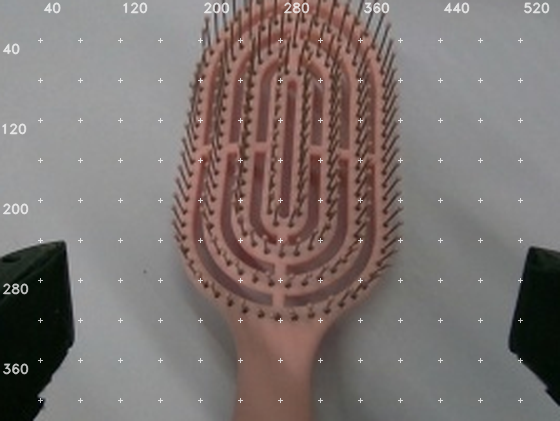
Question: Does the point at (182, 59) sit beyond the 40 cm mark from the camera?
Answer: No

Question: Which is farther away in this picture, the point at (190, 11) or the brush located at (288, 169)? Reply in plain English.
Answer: Probably the point at (190, 11).

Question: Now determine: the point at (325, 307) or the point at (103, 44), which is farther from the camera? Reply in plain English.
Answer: The point at (103, 44) is farther.

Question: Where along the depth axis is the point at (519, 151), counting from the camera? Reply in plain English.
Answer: About 17.0 cm.

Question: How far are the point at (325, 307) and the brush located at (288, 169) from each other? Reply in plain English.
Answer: My estimate is 5.0 cm.

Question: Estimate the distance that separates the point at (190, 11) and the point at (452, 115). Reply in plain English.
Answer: About 11.3 cm, straight-line.

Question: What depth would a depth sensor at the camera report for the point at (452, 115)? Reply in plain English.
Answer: About 17.5 cm from the camera.

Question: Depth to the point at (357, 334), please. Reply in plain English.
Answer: The camera is 14.8 cm from the point at (357, 334).

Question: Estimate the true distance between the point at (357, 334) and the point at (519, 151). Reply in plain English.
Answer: ~9.0 cm

